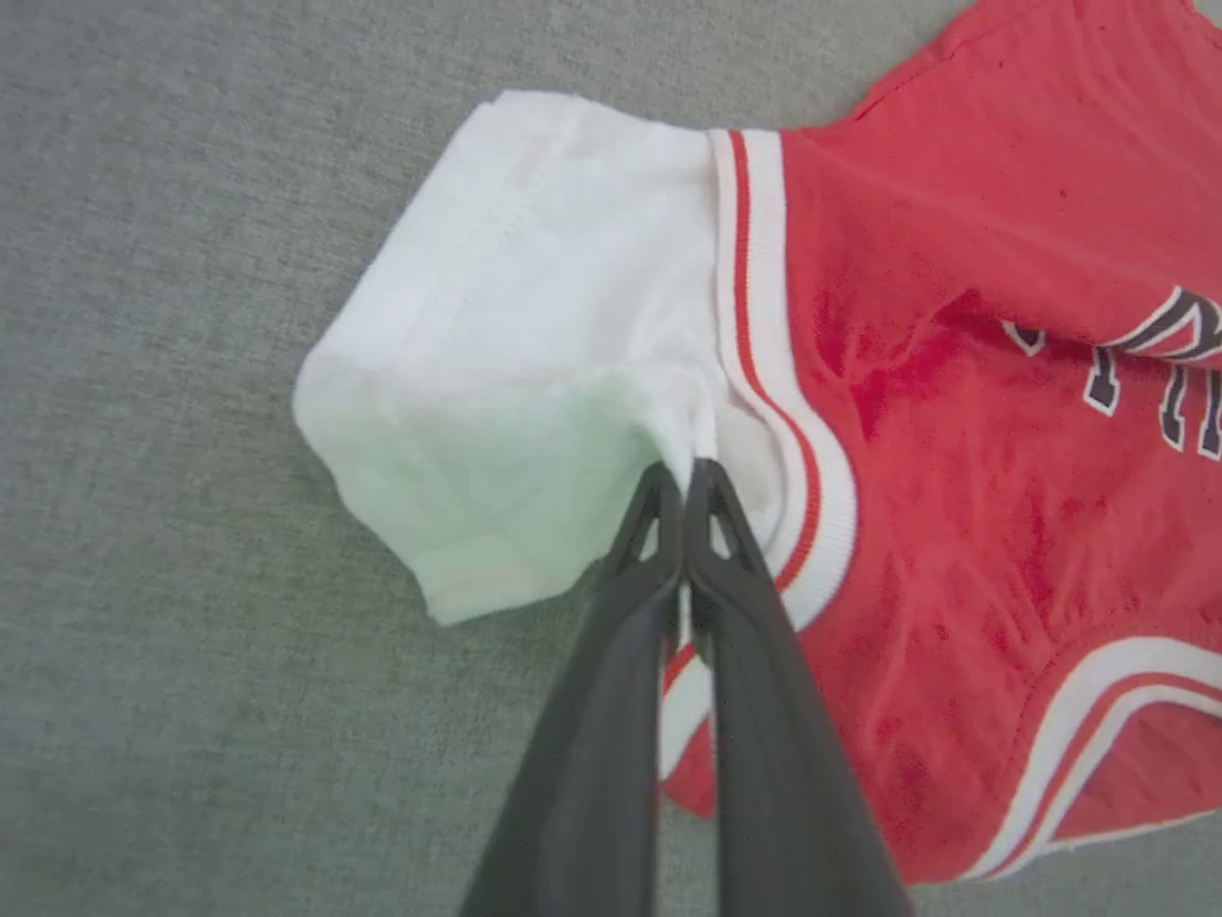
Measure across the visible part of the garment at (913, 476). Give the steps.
Physical span: about 18.4 cm
Endpoints: (842, 121), (993, 874)
Apparent span = sqrt((993 - 842)^2 + (874 - 121)^2) = 768 px
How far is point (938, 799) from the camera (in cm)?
12.8
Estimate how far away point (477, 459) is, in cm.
11.3
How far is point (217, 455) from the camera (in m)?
0.114
